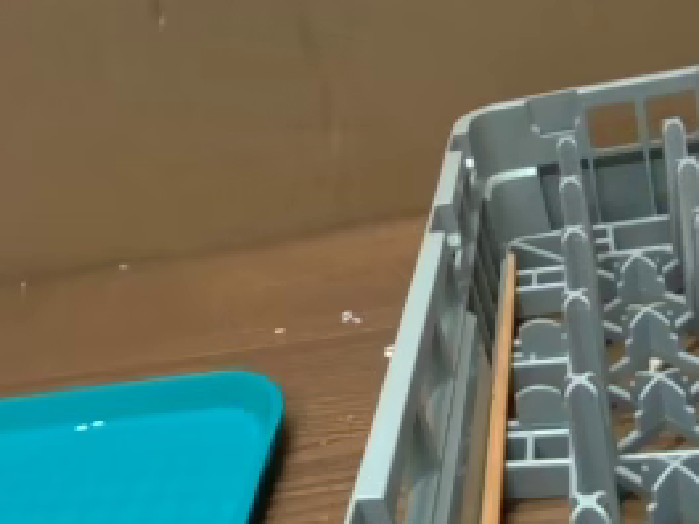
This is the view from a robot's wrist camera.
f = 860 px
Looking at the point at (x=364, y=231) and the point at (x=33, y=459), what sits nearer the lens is the point at (x=33, y=459).
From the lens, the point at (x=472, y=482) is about 13 inches away.
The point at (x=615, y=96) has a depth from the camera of 19 inches.
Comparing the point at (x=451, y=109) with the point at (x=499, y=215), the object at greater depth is the point at (x=451, y=109).
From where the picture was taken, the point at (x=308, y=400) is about 18 inches away.
